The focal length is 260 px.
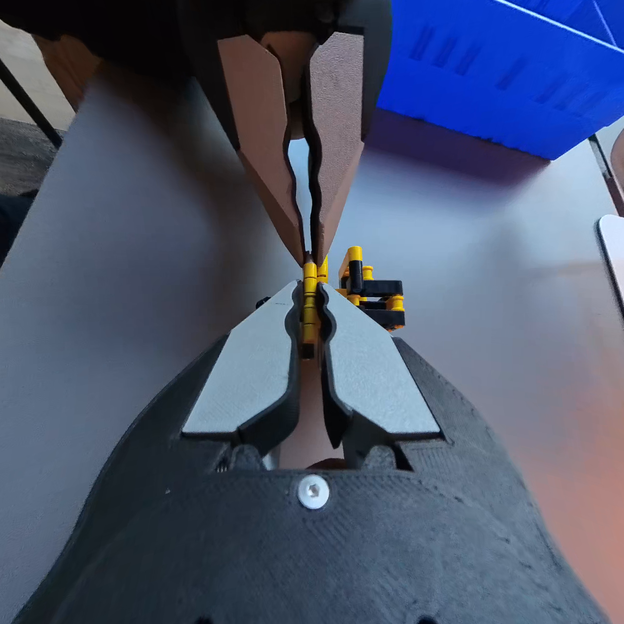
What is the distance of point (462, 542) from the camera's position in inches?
1.72

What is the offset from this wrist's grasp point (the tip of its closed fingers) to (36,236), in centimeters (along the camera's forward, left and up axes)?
(2.0, 18.1, 3.6)

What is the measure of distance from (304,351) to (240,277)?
0.088 m

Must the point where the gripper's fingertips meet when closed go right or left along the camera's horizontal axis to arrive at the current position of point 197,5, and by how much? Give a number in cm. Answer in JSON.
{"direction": "left", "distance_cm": 4.6}

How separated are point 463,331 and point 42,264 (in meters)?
0.311

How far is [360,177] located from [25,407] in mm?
295

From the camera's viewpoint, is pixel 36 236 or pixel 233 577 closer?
pixel 233 577

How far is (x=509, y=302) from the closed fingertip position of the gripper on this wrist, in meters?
0.206

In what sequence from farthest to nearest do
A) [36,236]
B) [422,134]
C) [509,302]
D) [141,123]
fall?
[422,134], [509,302], [141,123], [36,236]

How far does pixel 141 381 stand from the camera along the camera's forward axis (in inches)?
6.30

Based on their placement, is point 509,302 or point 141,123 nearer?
point 141,123

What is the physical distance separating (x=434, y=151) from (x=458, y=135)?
0.051 metres

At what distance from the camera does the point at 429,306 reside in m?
0.224

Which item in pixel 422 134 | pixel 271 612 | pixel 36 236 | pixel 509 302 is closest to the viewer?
pixel 271 612

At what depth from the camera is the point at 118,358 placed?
0.529 feet

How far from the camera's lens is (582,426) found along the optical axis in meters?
0.219

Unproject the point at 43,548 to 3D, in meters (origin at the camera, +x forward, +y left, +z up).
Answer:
(0.128, 0.132, -0.116)

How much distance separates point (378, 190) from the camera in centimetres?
25.3

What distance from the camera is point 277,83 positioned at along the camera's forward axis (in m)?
0.116

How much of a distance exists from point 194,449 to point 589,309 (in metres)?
0.370

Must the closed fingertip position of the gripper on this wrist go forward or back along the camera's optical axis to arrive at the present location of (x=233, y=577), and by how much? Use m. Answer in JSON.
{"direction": "back", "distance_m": 0.113}

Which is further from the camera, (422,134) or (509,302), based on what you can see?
(422,134)

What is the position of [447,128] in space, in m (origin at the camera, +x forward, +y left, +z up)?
(0.307, -0.158, 0.215)

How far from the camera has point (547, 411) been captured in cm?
21.6

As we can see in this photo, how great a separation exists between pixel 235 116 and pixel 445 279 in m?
0.204

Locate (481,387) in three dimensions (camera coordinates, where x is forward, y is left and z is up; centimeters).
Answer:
(21.0, -13.6, -6.0)

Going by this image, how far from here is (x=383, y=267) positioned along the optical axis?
0.226m
